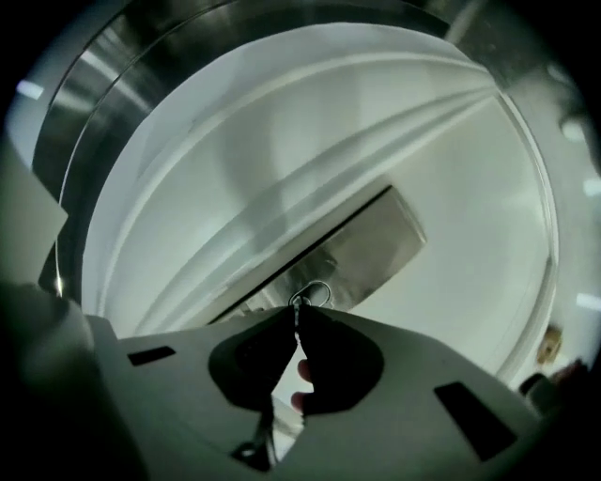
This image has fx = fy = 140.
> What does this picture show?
A fisheye view looks past a gripper with dark fingertips, which pinch a small wire-like ring in front of a shiny metal piece on a white, ridged surface.
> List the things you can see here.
A gripper with dark fingertips, a small thin ring, a shiny metal plate, a white ridged surface and a curved band of shiny metal.
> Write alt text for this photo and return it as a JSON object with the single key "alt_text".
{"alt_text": "Wrist-camera view of a gripper holding a small metal ring in front of a white surface with a shiny metal plate"}
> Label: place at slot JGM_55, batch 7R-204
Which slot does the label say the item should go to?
Slot JGM_55
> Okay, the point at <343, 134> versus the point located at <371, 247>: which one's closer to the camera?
the point at <343, 134>
